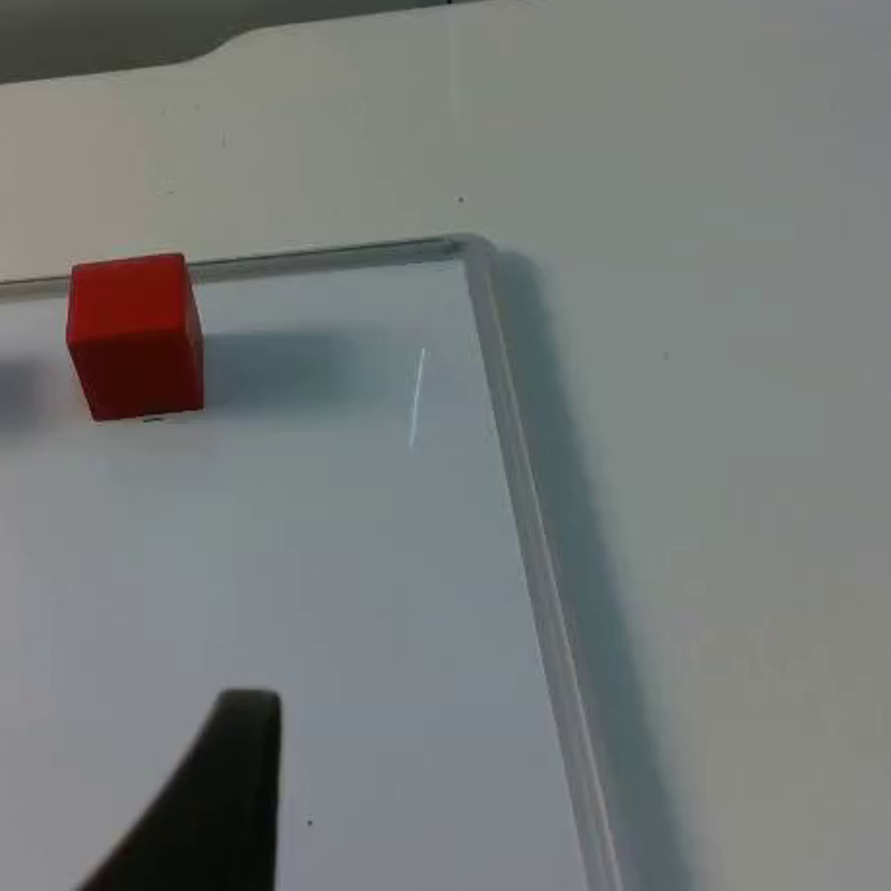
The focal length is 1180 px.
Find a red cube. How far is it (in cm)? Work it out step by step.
Position in the image: (132, 320)
Edges: (125, 261), (143, 415)
Size in pixels = √((143 − 125)² + (415 − 261)²) = 155 px
Physical size ≈ 6.6 cm
Distance from the camera = focal length × physical size ÷ size in pixels = 1180 × 6.6 ÷ 155 = 50.2 cm
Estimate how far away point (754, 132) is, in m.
0.62
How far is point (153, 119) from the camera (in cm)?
68.1
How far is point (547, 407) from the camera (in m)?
0.51
